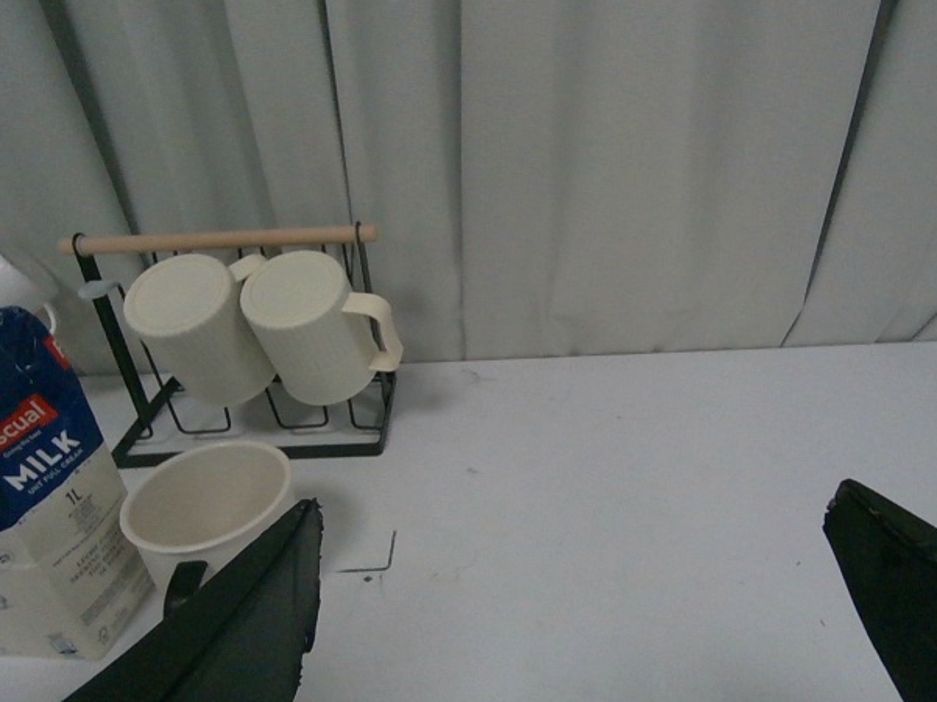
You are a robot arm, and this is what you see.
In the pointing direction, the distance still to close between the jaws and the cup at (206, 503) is 229 millimeters.
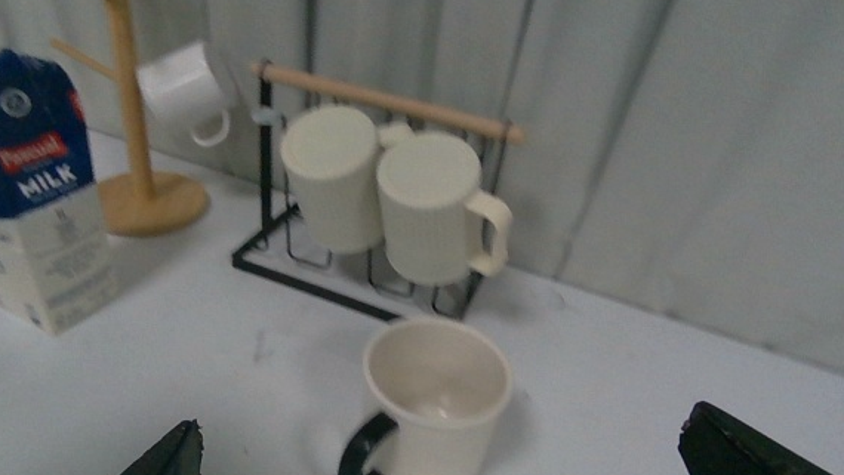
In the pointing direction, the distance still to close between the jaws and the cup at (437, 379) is 264 millimeters.
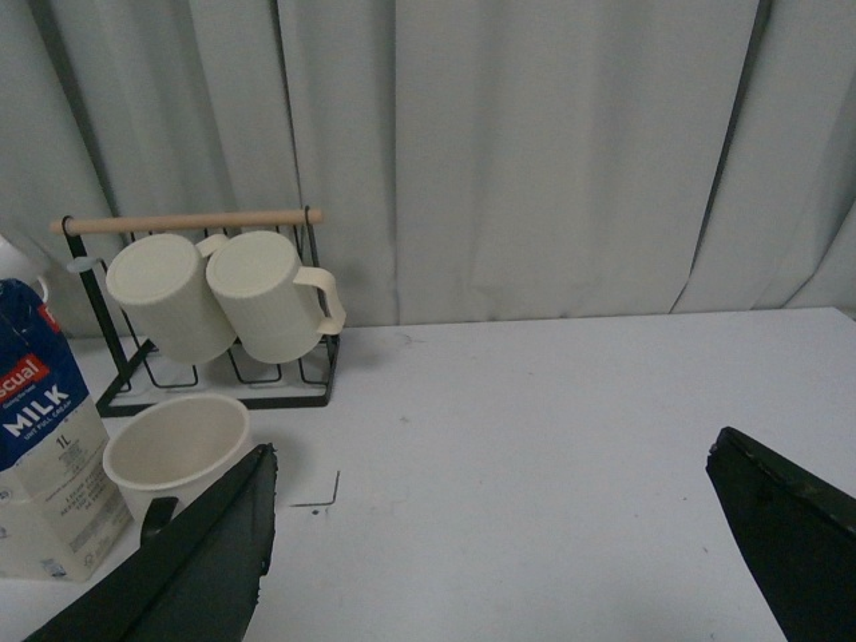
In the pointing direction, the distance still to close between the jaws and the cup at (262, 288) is 302 millimeters.
